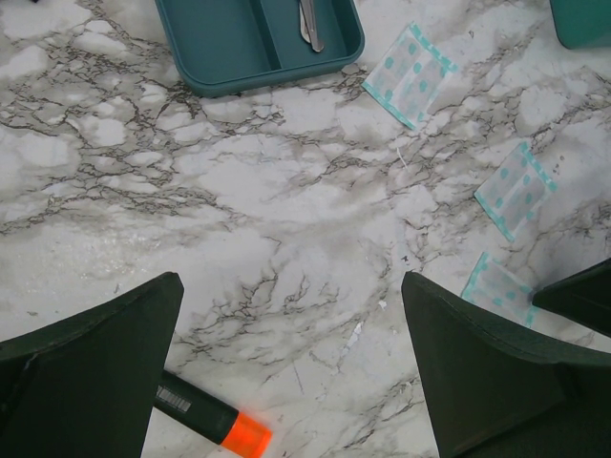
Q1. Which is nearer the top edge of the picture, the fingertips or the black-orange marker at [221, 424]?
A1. the fingertips

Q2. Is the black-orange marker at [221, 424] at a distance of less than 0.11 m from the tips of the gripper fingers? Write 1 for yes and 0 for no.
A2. 0

